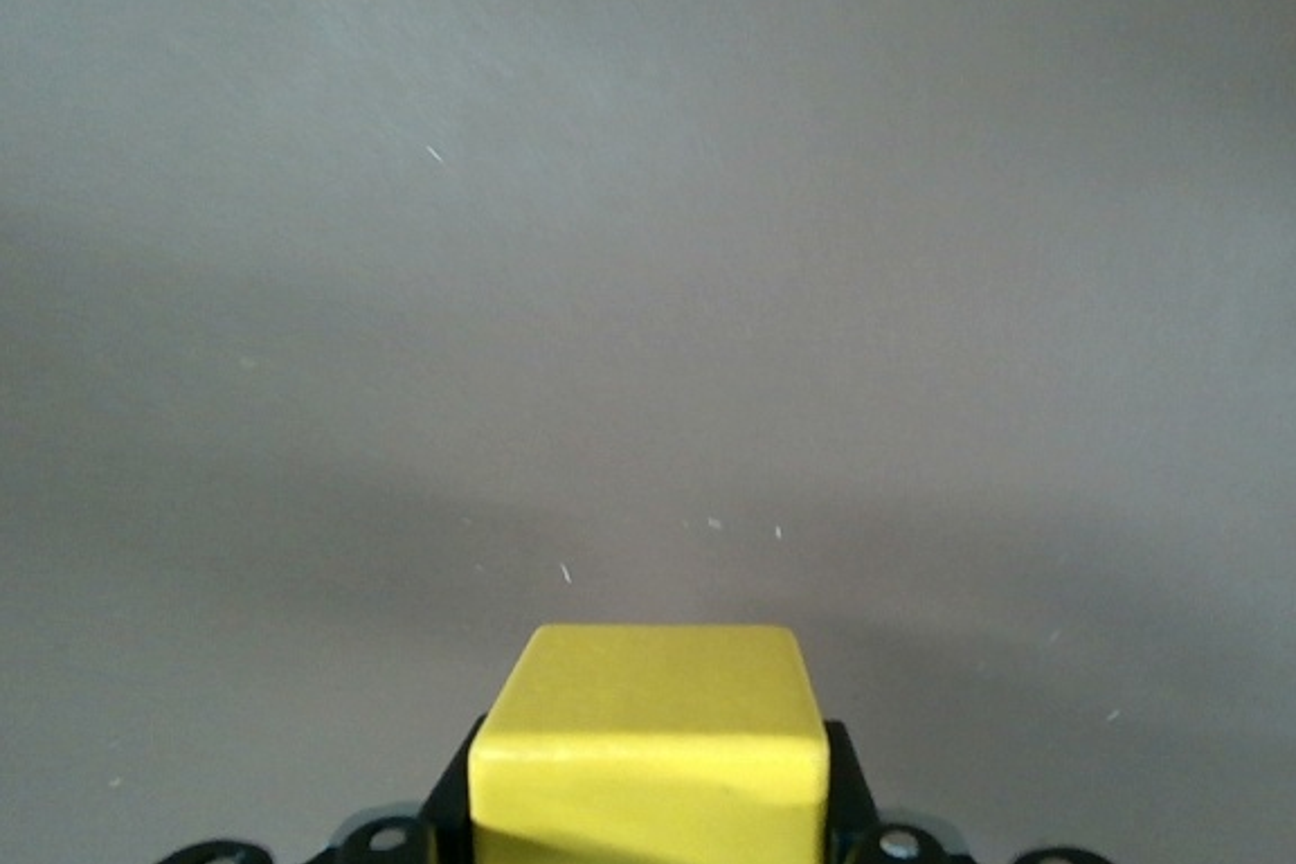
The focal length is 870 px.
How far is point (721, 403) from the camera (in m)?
0.284
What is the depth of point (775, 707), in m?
0.131
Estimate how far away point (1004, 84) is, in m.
0.262
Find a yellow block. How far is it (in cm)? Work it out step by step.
Pixel: (653, 761)
Edge pixels: (473, 806), (824, 806)
Span in the image = 824 - 473 = 351 px
Physical span ~ 4.8 cm
Depth = focal length * physical span / span in the image = 870 * 4.8 / 351 = 11.9 cm
